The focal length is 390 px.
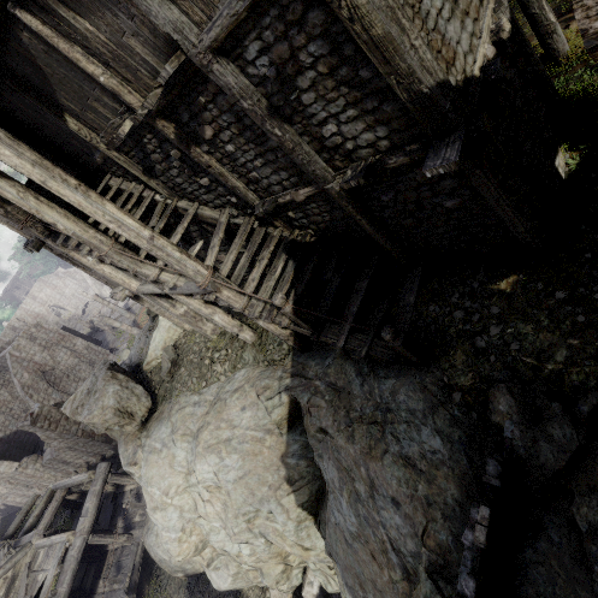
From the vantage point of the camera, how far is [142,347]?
61.3ft

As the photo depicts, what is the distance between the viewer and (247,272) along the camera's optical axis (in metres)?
13.1

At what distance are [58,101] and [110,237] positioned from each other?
3.02 metres

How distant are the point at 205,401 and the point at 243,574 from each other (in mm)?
6028

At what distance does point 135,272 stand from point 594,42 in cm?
956

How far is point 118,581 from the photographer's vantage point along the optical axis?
56.4 ft

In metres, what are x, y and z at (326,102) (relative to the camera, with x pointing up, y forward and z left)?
(2.81, 5.30, -0.40)

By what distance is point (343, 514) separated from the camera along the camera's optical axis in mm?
7635

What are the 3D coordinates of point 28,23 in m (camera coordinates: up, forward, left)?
(4.53, 6.17, 4.42)

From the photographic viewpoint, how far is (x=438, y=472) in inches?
244

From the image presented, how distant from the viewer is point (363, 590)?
7123 millimetres

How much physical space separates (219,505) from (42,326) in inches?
1170

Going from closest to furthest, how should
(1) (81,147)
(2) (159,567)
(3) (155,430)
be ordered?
1. (1) (81,147)
2. (3) (155,430)
3. (2) (159,567)

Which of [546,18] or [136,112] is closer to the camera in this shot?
[136,112]

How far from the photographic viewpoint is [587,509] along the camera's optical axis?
466 cm

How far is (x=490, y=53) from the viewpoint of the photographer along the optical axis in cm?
524

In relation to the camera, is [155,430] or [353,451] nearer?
[353,451]

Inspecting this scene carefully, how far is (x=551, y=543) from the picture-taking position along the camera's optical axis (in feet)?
15.9

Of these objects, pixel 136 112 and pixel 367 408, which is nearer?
pixel 136 112

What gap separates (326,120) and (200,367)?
9850mm

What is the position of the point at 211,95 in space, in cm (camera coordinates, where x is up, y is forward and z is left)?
(338, 620, 145)

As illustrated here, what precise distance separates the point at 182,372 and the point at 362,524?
344 inches

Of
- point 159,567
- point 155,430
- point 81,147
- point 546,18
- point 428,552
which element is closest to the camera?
point 428,552
